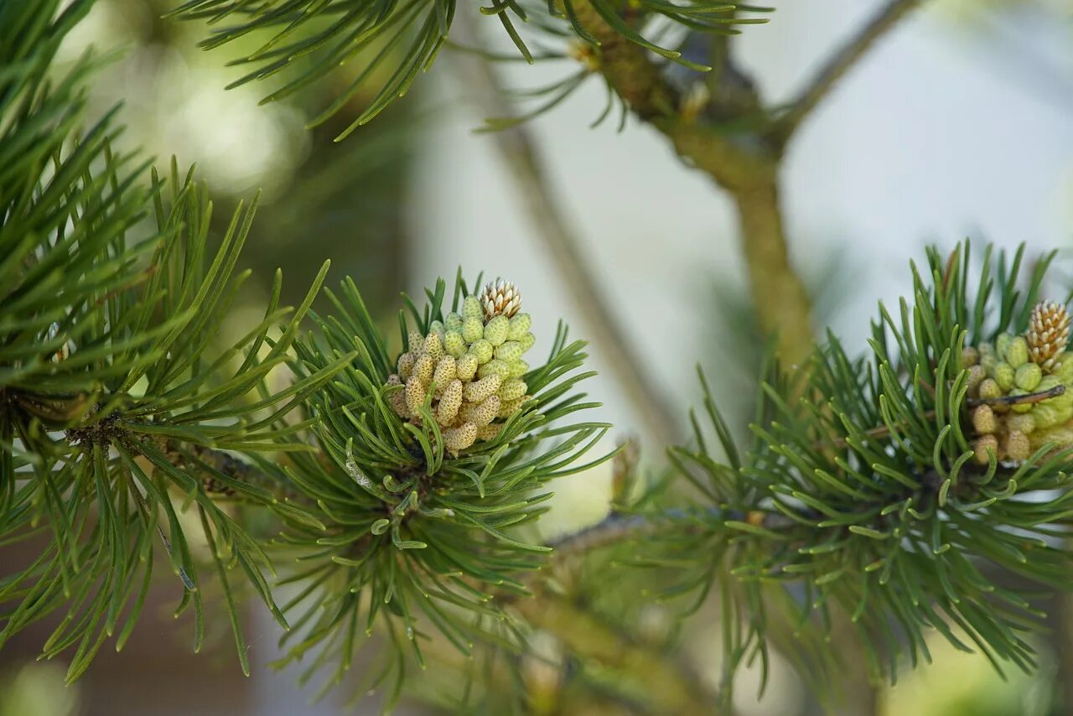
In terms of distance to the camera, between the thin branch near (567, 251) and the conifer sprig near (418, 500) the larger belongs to the thin branch.
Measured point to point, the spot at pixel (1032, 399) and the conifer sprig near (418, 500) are 15.5 centimeters apart.
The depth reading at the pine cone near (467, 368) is 35.0 centimeters.
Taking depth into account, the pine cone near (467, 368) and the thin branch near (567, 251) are 31.8 centimeters apart.
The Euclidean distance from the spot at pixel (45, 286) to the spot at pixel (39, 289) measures 0.3 centimeters.
